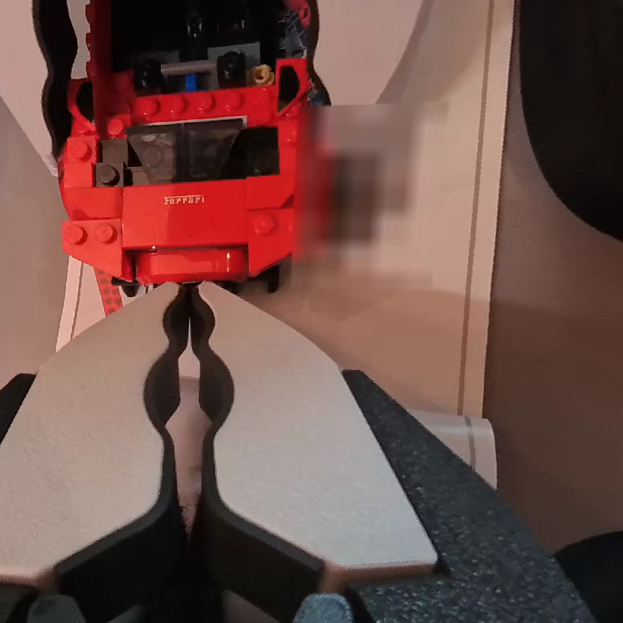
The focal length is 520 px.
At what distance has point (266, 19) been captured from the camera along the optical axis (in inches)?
6.29

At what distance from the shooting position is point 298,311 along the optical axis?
0.530 ft

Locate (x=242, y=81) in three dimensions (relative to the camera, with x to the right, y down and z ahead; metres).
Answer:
(-0.022, -0.066, 0.151)

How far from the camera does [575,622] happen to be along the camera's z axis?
66mm

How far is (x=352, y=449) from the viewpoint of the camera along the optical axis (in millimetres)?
83

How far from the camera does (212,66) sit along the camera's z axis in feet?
0.495

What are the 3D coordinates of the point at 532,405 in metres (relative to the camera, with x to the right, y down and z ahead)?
(0.058, 0.027, 0.166)

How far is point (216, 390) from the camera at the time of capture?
0.323 ft

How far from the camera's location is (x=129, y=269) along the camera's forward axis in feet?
0.429

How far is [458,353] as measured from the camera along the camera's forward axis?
0.540 feet

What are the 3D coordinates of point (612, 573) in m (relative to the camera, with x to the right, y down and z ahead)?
(0.072, 0.066, 0.153)

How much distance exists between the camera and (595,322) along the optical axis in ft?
0.558
